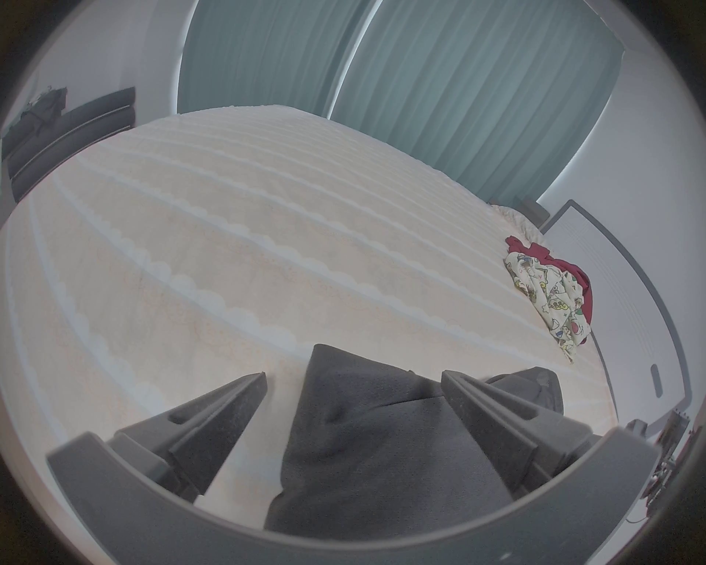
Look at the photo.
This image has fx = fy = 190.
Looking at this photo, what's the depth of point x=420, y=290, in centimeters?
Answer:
21.3 cm
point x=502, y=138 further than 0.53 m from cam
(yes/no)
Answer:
yes
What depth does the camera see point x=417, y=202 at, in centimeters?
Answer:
41.1 cm
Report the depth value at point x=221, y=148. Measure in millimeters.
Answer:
266 mm
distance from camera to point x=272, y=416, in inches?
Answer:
3.7 in
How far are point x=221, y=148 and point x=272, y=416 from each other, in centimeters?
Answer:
42.1 cm
